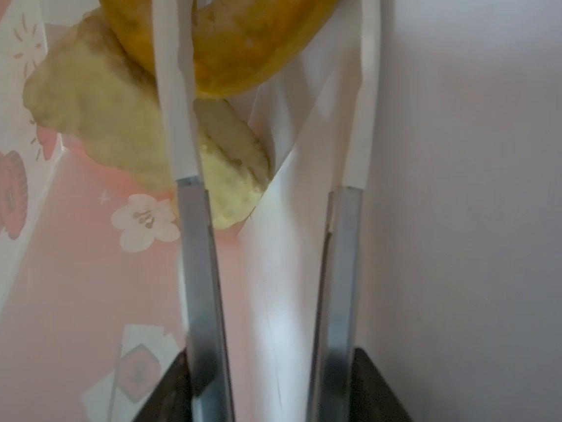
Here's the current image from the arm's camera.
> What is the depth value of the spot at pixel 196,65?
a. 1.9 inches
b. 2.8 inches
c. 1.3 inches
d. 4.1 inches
d
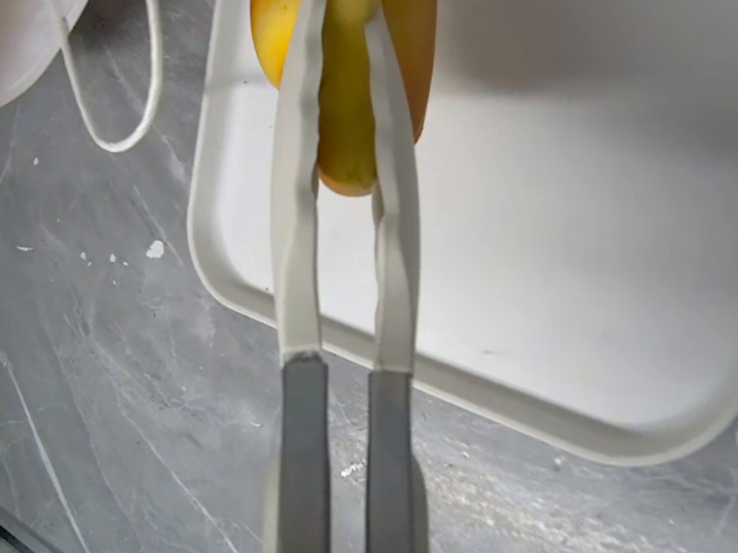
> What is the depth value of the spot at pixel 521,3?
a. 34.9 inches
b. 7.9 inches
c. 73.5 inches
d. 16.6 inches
b
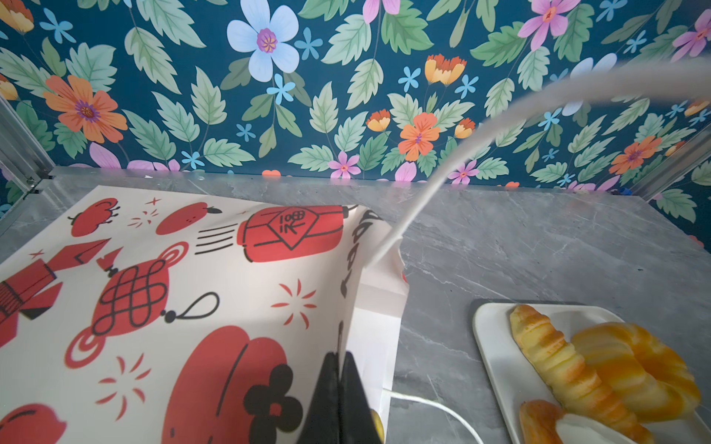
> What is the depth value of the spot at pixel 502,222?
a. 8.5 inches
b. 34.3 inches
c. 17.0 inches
c
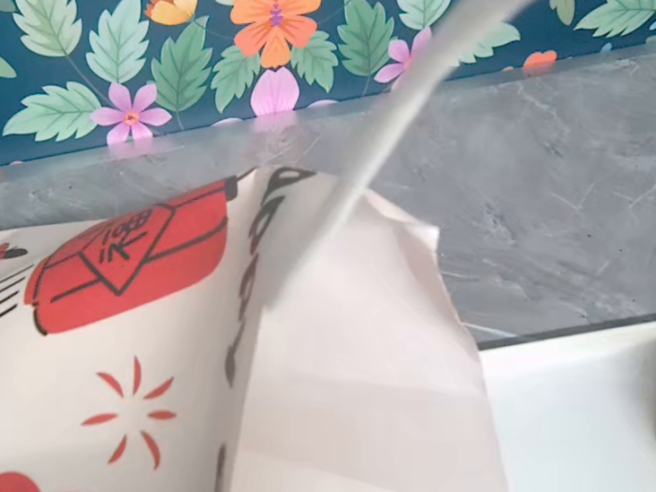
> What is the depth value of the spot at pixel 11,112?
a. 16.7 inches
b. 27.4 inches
a
